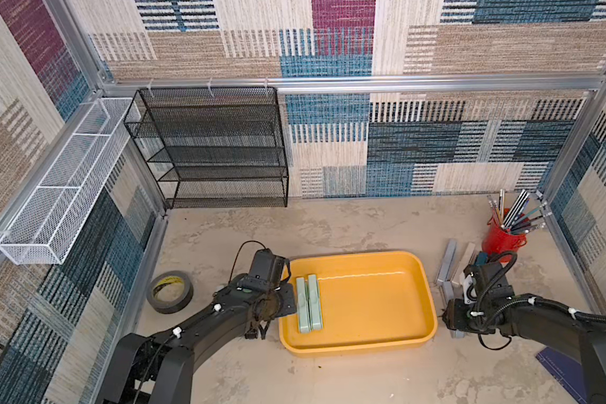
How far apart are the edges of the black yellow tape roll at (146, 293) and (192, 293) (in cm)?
11.5
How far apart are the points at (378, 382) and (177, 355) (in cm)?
52.4
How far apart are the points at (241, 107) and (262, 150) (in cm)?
14.3
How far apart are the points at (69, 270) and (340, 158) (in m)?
0.715
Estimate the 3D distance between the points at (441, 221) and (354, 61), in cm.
51.4
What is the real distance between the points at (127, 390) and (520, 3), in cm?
99.0
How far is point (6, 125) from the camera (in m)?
0.695
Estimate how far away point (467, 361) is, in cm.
90.9
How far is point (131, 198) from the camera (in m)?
1.115
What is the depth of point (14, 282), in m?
0.703
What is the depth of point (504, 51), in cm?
92.2
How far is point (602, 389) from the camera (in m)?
0.480
